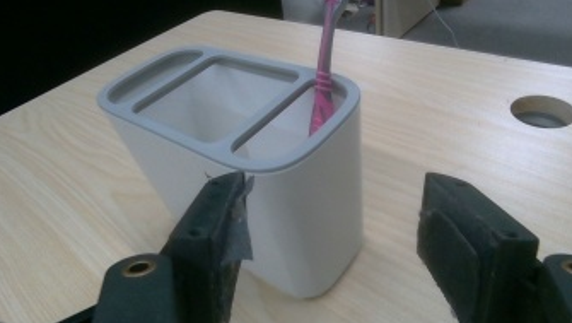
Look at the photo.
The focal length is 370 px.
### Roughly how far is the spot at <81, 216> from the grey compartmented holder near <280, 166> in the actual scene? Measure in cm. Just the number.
24.7

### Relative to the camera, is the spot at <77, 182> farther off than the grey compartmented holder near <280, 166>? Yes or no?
Yes.

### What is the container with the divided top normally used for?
It is normally used to hold and organise small upright items.

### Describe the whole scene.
A white holder with a grey divided rim stands on a light wood-grain tabletop, with a pink item sticking up out of one section. Two dark gripper fingers reach in from the bottom of the view, and the tabletop has a round hole on the right. The background shows a dark area on the left and a grey floor farther back.

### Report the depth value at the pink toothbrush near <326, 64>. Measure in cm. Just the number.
18.3

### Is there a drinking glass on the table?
No, there is no drinking glass in view on the table.

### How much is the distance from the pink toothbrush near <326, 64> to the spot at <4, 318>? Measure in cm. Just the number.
27.1

